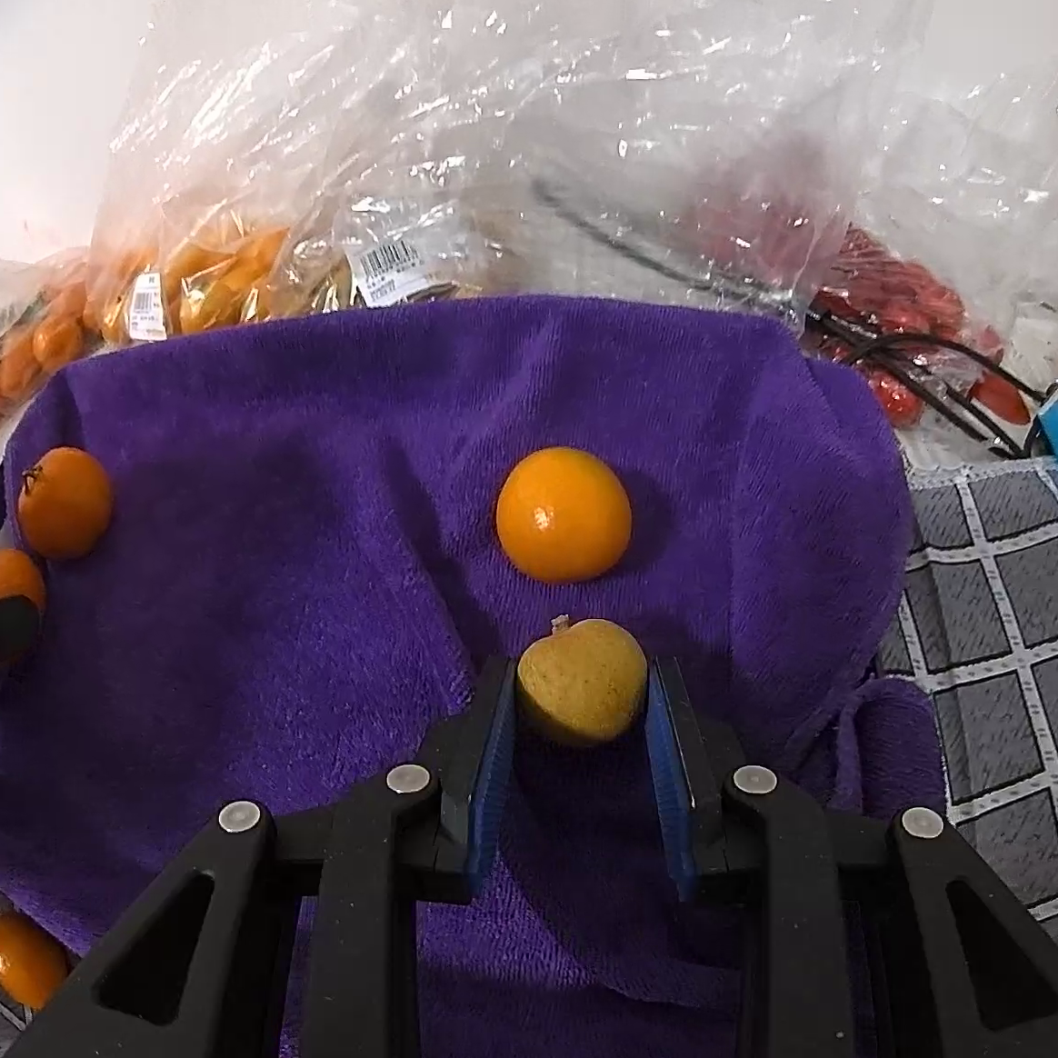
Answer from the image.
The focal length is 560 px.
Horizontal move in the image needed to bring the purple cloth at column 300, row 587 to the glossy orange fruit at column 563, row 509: right.
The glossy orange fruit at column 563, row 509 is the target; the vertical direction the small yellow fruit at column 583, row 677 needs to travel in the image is up.
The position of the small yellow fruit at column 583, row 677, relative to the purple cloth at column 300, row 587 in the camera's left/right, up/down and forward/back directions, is 0.08m to the right, 0.01m down and 0.04m back.
